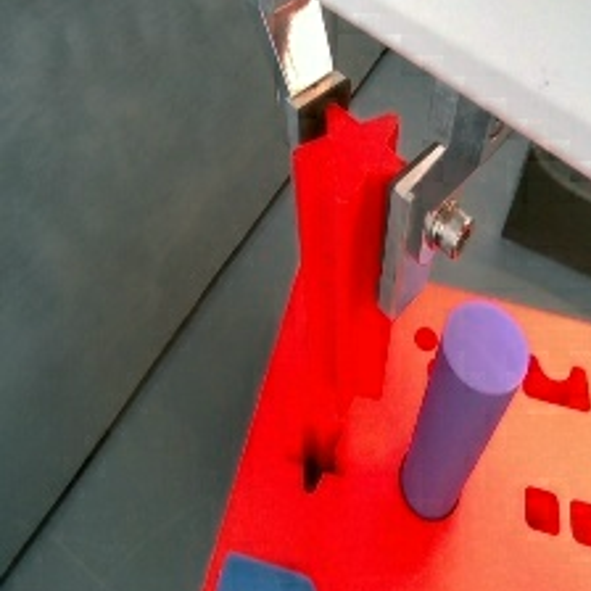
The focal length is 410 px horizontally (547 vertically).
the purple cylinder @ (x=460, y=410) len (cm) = 9.9
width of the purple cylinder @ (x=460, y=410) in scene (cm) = 3.0
